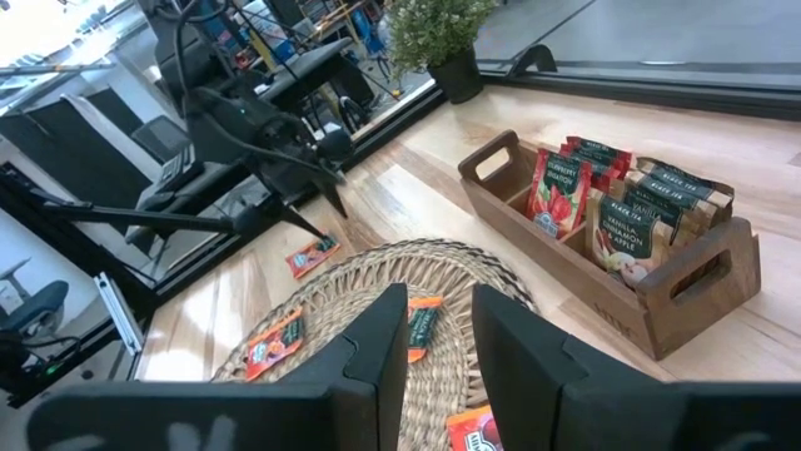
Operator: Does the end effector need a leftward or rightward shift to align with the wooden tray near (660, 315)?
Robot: Right.
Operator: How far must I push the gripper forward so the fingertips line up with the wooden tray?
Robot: 0.10 meters.
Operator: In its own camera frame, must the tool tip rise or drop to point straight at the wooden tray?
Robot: Down.
